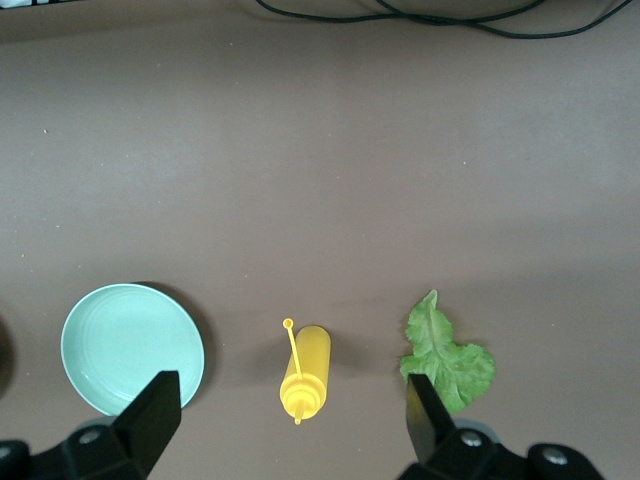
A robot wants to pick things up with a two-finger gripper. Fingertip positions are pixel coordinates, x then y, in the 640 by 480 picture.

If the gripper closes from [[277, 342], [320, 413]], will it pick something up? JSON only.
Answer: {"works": true}

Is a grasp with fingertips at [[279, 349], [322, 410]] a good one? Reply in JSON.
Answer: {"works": true}

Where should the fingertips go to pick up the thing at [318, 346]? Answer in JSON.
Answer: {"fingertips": [[272, 398], [335, 371]]}

